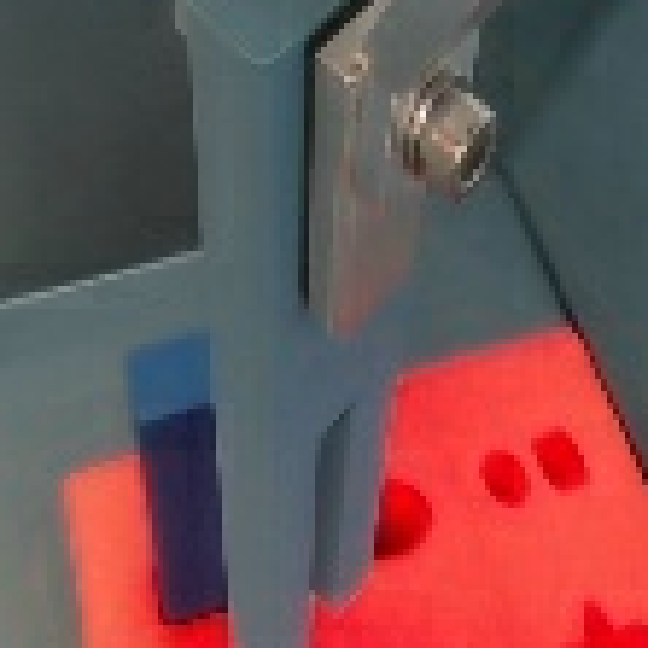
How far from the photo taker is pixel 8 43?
1.345 feet

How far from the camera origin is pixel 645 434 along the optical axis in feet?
1.444

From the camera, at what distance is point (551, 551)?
14.24 inches

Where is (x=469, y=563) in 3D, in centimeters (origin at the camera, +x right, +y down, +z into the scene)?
(5.7, 7.0, 35.7)

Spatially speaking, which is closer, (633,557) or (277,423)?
(277,423)

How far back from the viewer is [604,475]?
1.248 feet

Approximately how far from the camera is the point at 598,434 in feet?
1.283

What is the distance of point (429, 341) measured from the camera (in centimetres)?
47.2

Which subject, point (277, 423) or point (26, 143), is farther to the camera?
point (26, 143)

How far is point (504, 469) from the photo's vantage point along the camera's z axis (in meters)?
0.386

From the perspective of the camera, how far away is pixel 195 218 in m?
0.484

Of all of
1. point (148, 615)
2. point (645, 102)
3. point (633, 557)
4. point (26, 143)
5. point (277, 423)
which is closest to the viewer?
point (277, 423)

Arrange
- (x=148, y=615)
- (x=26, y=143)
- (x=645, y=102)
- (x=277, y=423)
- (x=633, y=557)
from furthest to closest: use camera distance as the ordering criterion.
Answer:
(x=645, y=102)
(x=26, y=143)
(x=633, y=557)
(x=148, y=615)
(x=277, y=423)

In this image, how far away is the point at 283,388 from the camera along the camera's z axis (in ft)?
0.528

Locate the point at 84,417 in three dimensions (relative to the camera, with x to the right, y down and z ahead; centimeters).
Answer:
(-11.7, 3.4, 43.5)

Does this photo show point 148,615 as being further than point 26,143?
No

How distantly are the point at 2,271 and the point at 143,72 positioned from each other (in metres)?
0.107

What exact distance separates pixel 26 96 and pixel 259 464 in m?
0.299

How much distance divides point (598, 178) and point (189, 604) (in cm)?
28.2

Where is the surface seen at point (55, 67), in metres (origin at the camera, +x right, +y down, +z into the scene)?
(-0.126, -0.090, 0.423)

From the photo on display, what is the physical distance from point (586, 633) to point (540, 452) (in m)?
0.062

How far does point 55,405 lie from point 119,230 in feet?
0.257

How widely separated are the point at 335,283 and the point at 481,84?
0.386 meters
